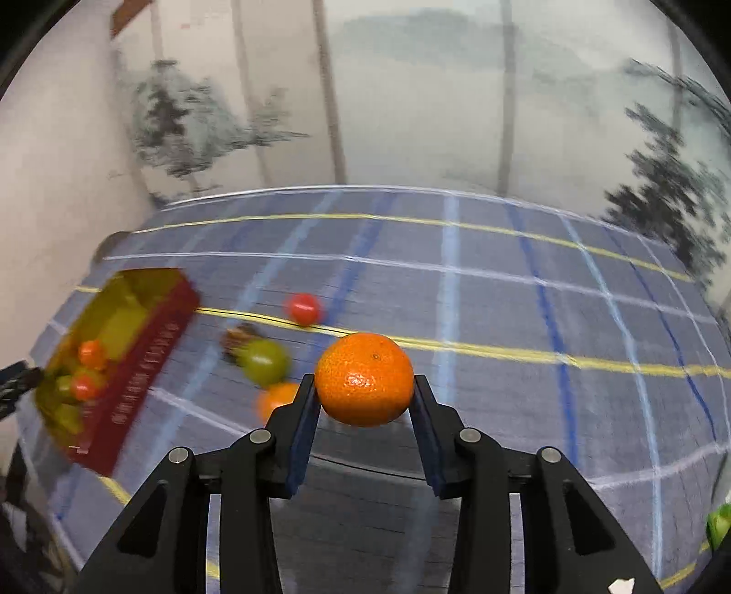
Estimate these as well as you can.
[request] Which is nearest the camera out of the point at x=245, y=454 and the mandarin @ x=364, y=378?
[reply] the point at x=245, y=454
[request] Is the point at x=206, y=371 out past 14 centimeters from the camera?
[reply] yep
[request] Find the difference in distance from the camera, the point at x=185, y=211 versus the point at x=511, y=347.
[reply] 34.0 centimeters
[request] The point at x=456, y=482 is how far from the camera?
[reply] 6.2 centimeters
